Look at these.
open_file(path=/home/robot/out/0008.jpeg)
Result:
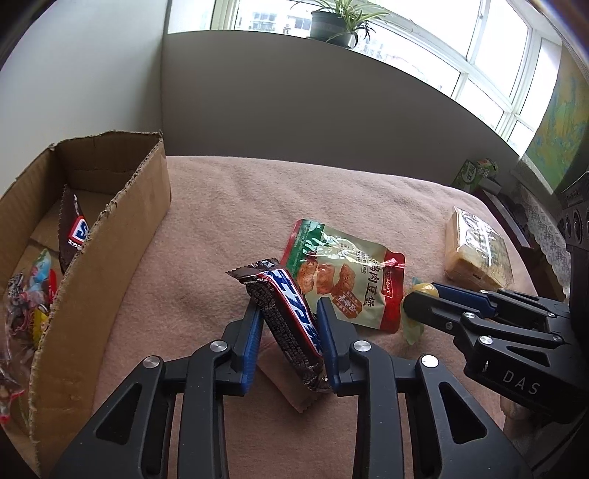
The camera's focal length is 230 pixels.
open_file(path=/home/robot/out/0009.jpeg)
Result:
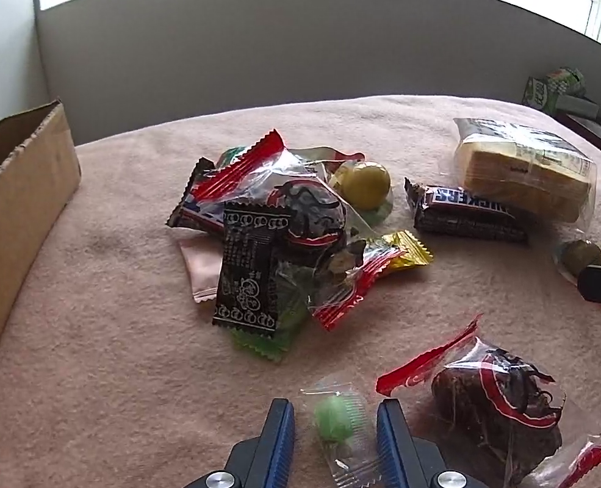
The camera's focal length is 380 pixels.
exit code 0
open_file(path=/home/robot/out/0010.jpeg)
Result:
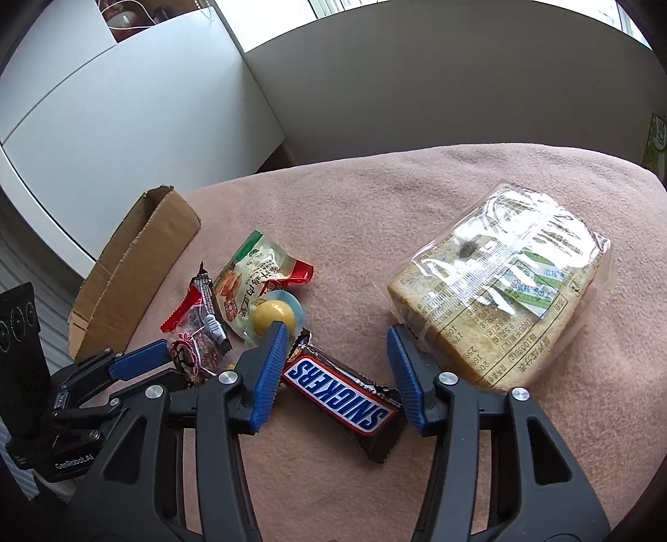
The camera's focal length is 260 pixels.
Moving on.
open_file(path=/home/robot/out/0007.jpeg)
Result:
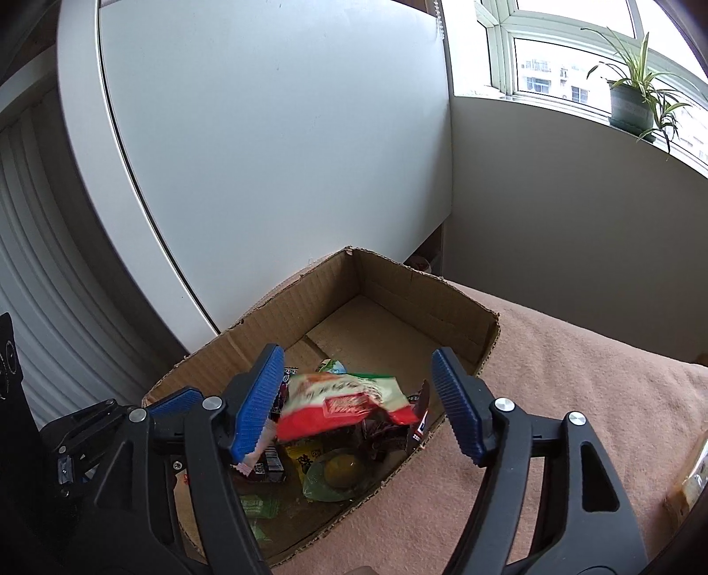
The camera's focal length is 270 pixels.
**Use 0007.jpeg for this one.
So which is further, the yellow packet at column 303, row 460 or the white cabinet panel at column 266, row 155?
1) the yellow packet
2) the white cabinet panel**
2)

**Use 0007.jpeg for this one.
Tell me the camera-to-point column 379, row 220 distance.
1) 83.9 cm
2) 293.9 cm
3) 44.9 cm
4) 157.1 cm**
3)

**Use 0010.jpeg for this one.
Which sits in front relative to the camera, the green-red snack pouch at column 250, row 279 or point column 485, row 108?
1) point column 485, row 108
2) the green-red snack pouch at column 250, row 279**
2)

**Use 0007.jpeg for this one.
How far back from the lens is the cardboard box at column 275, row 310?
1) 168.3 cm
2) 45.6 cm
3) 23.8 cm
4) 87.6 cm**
3)

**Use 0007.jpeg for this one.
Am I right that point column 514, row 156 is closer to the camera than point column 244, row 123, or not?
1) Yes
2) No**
2)

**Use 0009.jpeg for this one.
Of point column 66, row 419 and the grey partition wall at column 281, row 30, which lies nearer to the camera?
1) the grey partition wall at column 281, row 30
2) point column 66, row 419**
2)

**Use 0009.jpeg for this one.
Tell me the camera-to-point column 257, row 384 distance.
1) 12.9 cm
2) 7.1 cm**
1)

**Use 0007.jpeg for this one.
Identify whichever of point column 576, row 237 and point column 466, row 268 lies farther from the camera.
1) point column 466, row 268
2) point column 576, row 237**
1)

